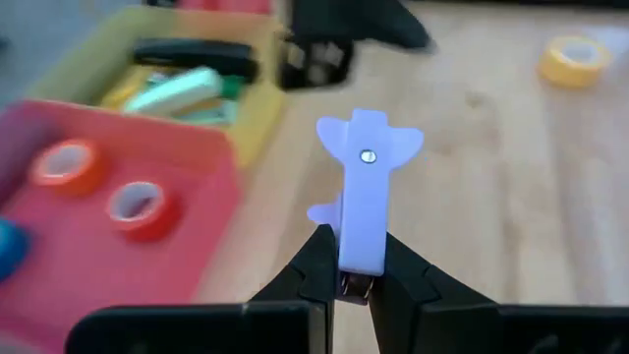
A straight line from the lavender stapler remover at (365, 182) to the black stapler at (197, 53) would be 36.2 cm long.
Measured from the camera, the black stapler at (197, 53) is 37.7 cm away.
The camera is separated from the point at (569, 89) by 36.0 cm.
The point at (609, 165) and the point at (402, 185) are 19.7 cm apart.
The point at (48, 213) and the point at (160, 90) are 17.1 cm apart.
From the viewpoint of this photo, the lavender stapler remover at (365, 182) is 8.7 cm away.
